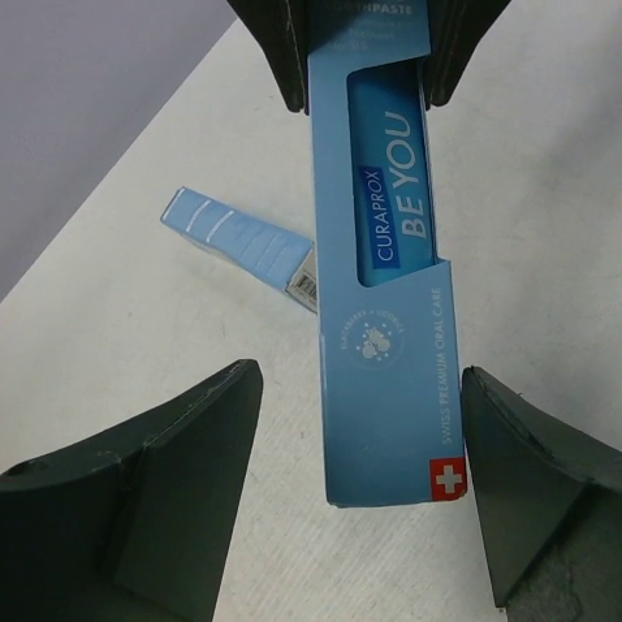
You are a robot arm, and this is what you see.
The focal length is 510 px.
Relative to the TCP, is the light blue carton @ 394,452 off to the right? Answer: yep
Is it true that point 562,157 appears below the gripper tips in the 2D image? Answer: nope
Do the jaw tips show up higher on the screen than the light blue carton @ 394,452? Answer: yep
